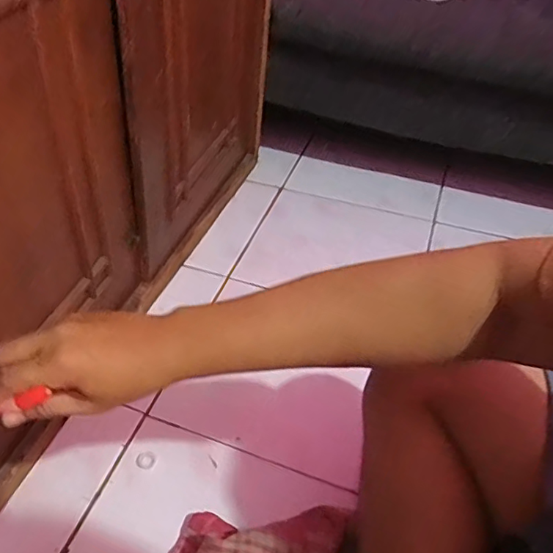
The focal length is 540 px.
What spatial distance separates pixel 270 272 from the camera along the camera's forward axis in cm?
90.1

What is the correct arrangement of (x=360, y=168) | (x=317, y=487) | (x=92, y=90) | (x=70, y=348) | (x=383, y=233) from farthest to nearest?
(x=360, y=168)
(x=383, y=233)
(x=317, y=487)
(x=92, y=90)
(x=70, y=348)

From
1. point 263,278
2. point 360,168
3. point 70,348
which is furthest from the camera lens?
point 360,168

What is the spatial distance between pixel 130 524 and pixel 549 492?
413 mm

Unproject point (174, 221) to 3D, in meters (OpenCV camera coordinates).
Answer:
(-0.164, -0.086, 0.853)

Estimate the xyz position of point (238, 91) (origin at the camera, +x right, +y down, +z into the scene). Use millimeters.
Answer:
(-76, -346, 1037)

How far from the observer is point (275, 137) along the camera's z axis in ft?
3.882

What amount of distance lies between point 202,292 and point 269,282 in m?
0.111

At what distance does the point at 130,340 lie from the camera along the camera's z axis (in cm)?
38.0

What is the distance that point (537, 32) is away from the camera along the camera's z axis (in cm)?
113.1

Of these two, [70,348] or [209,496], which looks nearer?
[70,348]

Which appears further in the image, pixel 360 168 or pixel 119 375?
pixel 360 168

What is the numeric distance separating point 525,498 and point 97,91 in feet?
1.861

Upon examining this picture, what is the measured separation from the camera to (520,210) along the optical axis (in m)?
1.129

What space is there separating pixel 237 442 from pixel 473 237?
623mm

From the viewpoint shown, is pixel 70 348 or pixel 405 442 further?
pixel 405 442

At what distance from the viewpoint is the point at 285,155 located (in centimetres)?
121.3

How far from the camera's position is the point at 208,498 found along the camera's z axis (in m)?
0.627

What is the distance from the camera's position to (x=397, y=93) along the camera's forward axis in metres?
0.988

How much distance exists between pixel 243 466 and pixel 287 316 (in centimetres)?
33.8

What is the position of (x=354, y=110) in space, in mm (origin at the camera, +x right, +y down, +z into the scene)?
(139, -307, 1058)

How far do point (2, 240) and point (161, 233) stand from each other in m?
0.334

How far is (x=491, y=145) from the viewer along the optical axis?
1026mm
